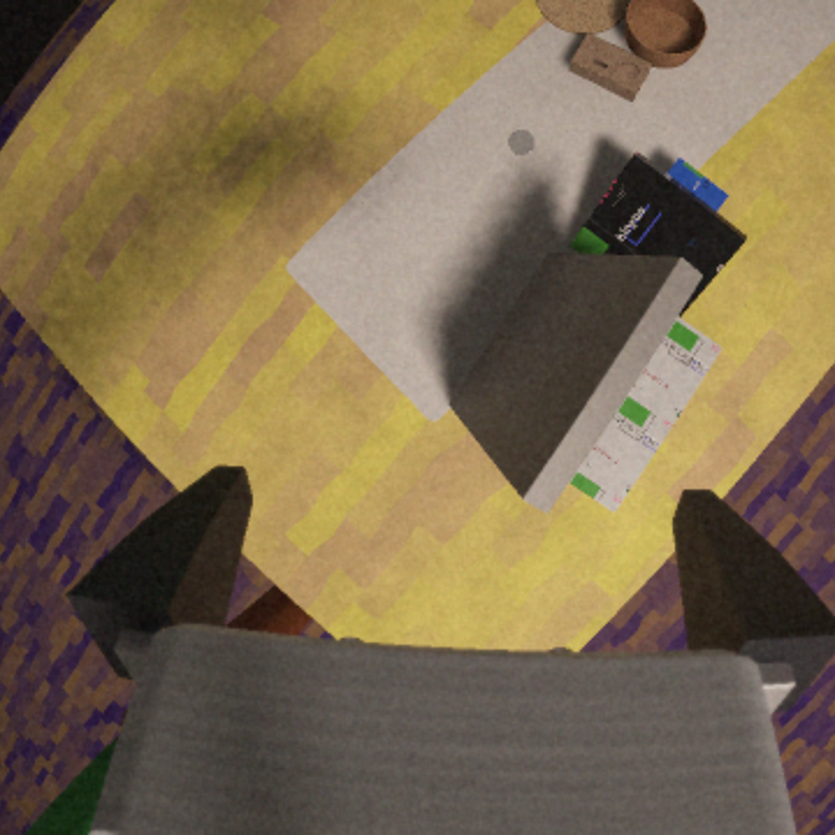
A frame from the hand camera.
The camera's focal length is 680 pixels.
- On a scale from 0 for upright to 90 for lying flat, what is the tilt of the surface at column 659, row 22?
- 89°
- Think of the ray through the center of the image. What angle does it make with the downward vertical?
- 10°
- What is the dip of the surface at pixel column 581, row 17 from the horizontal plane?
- 0°
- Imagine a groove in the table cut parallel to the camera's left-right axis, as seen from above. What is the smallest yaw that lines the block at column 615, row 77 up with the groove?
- 29°
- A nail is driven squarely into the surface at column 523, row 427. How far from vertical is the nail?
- 71°
